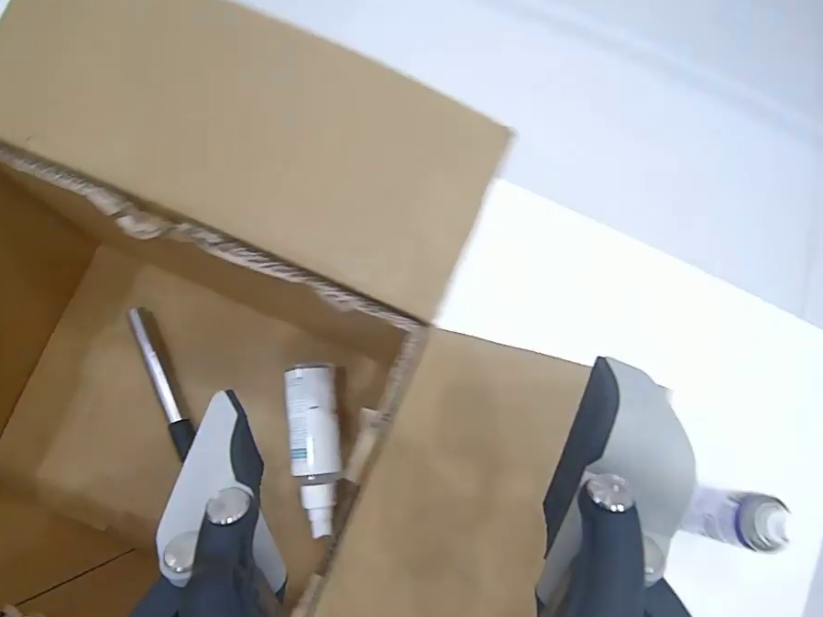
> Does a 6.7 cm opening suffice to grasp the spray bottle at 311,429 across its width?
yes
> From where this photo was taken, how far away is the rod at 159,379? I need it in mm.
358 mm
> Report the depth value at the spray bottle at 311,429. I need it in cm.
34.1 cm
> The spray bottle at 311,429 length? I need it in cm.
13.4 cm
